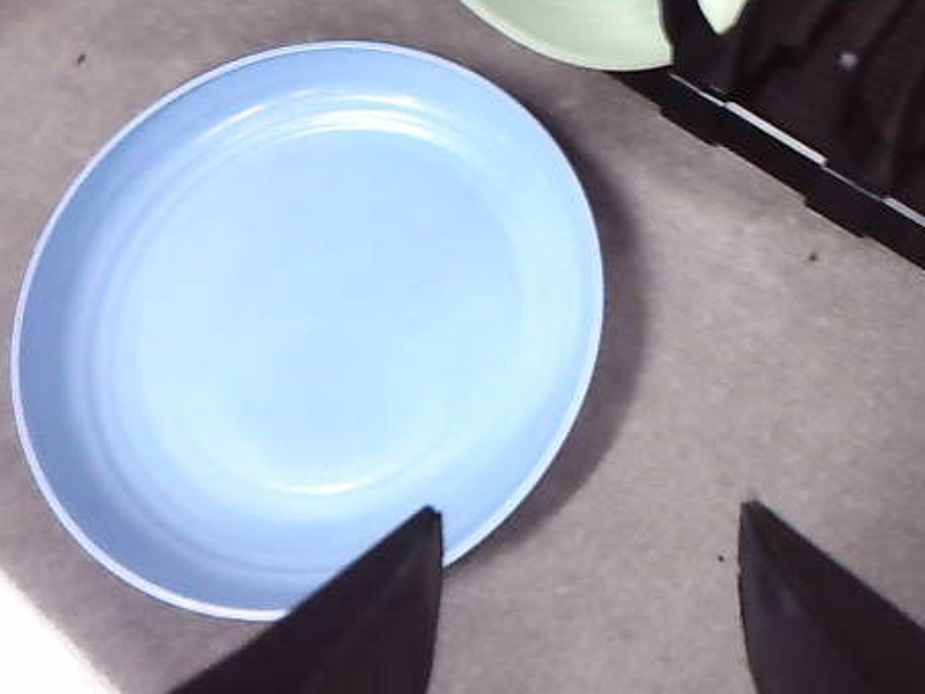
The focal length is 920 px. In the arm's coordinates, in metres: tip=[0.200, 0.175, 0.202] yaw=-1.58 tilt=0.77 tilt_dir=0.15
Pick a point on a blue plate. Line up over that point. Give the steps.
Blue plate: at (301, 320)
Going straight down, the gripper lands at: (671, 626)
Gap right in the image ≈ -0.126 m
Gap up in the image ≈ 0.102 m
Image right, in the arm's axes = (cos(yaw), sin(yaw)) = (cos(-1.58), sin(-1.58)) = (-0.009, -1.000)
Image up, in the arm's axes = (-sin(yaw), cos(yaw)) = (1.000, -0.009)
Move = gap right × image right + gap up × image up = -0.126 × (-0.009, -1.000) + 0.102 × (1.000, -0.009) = (0.103, 0.125) m
Target = tip + move = (0.200, 0.175) + (0.103, 0.125) = (0.303, 0.300) m
Distance to move = √(0.103² + 0.125²) = 0.162 m
Lined up to begin with (within 0.02 m)? 0.162 ≥ 0.02, so no
